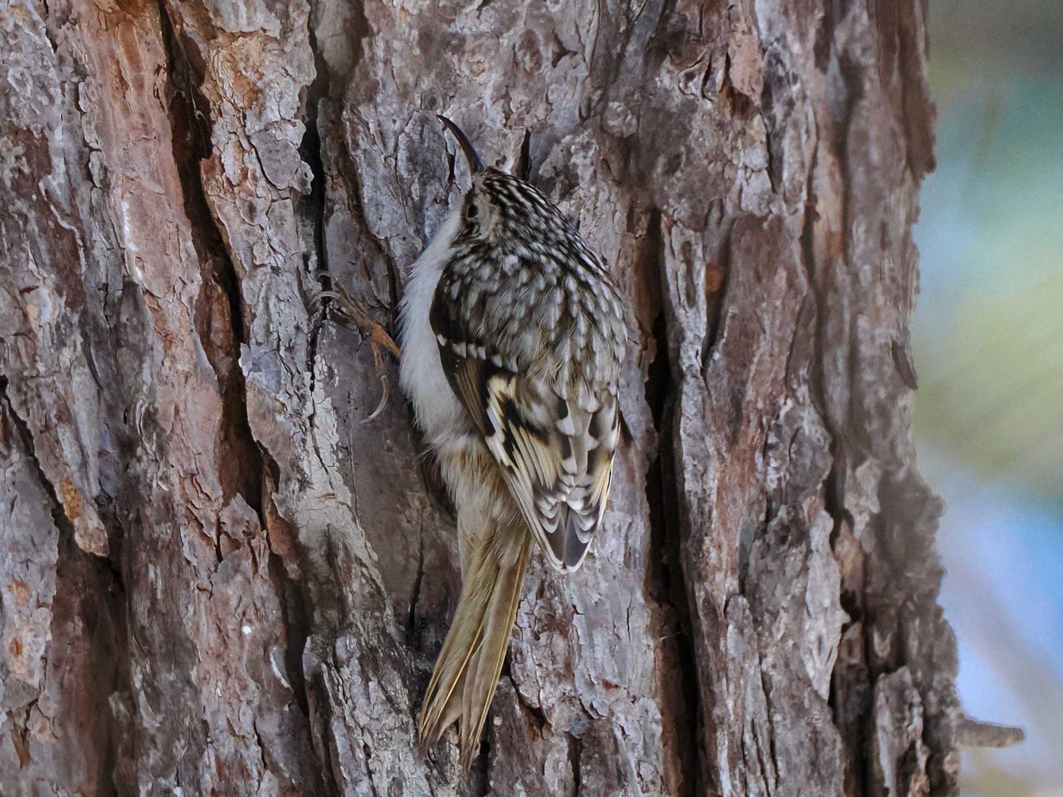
### How wide is the bird at <510, 413> from the gripper's point of view in millimetres? Use a full sentence.
Width-wise, the bird at <510, 413> comes in at 42 mm.

### Can you estimate how long the bird at <510, 413> is in millimetres? Use a full sentence.
At full length, the bird at <510, 413> measures close to 118 mm.

### How far off is the bird at <510, 413> from whoever took this picture in millimetres? Use a full sentence.
The distance from the camera to the bird at <510, 413> is 249 mm.

